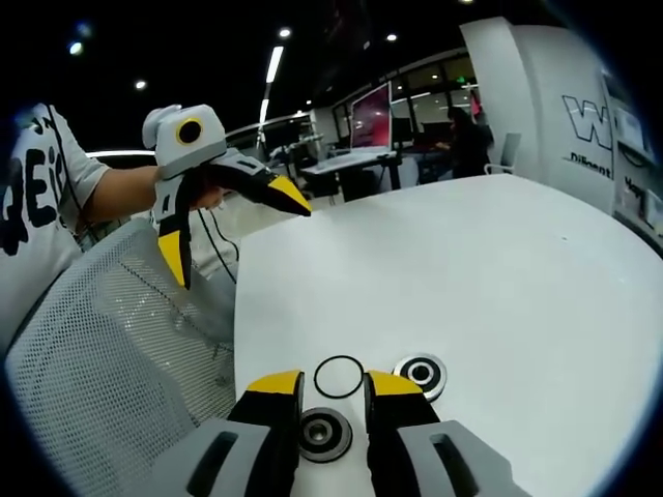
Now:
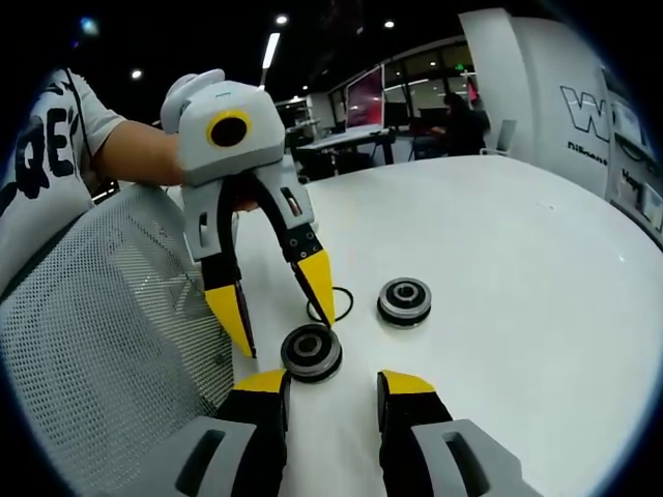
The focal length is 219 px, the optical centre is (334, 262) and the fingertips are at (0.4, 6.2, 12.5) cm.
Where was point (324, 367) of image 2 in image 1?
[336, 455]
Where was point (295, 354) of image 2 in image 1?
[306, 442]
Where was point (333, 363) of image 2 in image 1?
[343, 450]
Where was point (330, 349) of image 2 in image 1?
[341, 437]
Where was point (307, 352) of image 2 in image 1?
[317, 441]
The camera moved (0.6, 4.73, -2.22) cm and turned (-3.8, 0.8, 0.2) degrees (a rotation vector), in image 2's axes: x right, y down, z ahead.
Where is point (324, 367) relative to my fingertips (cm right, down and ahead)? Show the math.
In image 1: (336, 455)
Lens distortion: too large to triangulate
Depth by eye ≈ 12.9 cm
Right of the camera ≈ -0.6 cm
Down from the camera ≈ 6.8 cm
From the fingertips = (right, down, depth) − fingertips = (-0.6, 6.8, 12.9) − (0.4, 6.2, 12.5) = (-1.0, 0.6, 0.4) cm
Would closing now pinch that exact spot? yes
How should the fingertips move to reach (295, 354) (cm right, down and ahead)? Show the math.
In image 1: (306, 442)
Lens distortion: too large to triangulate
Depth by eye ≈ 13.6 cm
Right of the camera ≈ -2.6 cm
Down from the camera ≈ 6.2 cm
From the fingertips = (right, down, depth) − fingertips = (-2.6, 6.2, 13.6) − (0.4, 6.2, 12.5) = (-3.0, 0.0, 1.1) cm
Would closing now pinch that exact spot? maybe
